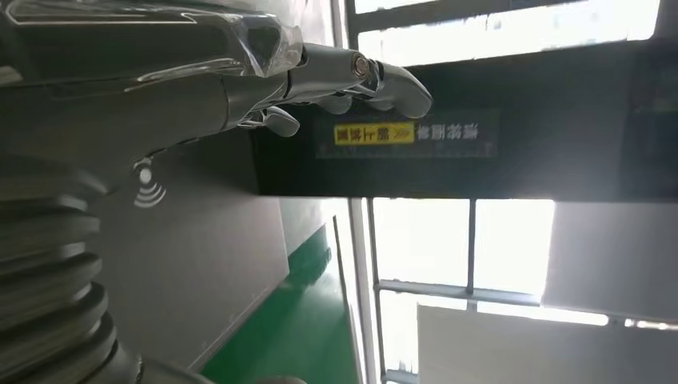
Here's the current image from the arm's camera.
**Question:** How far off is pixel (x=366, y=115) from whoever took this picture? Round it.
**Answer:** 34 cm

**Question:** Camera-to-pixel (x=288, y=184) range? Round it.
**Answer:** 39 cm

**Question:** How much is the distance from pixel (x=288, y=184) to pixel (x=366, y=115)? Round it.
**Answer:** 12 cm

